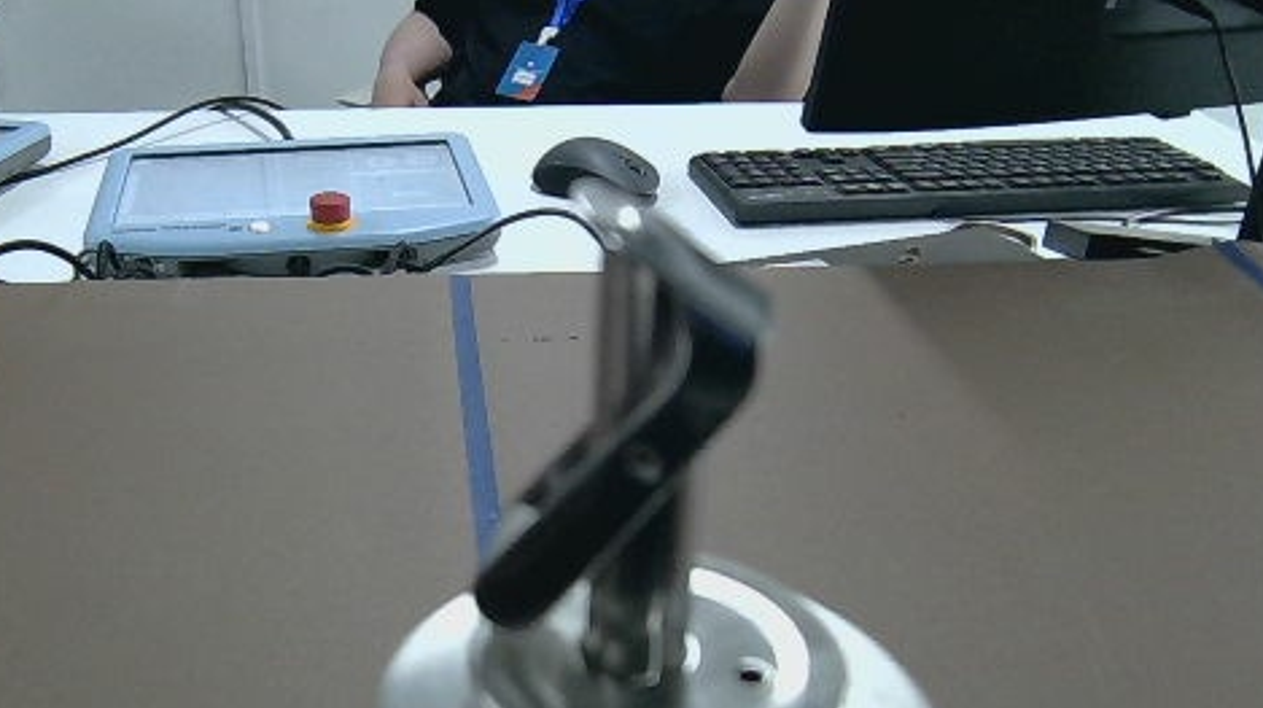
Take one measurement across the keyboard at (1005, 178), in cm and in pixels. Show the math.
Actual size ≈ 43.8 cm
Edges: (704, 189), (1224, 171)
Size in pixels = sqrt((1224 - 704)^2 + (189 - 171)^2) = 520 px
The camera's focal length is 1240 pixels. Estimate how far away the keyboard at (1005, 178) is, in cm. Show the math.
Distance = focal length * actual size / size in pixels = 1240 * 43.8 / 520 = 104.4 cm
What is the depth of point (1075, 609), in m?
0.398
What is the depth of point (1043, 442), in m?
0.489
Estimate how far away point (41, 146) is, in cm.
107.1
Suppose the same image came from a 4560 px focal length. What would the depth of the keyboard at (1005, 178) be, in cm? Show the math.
Distance = focal length * actual size / size in pixels = 4560 * 43.8 / 520 = 384.1 cm
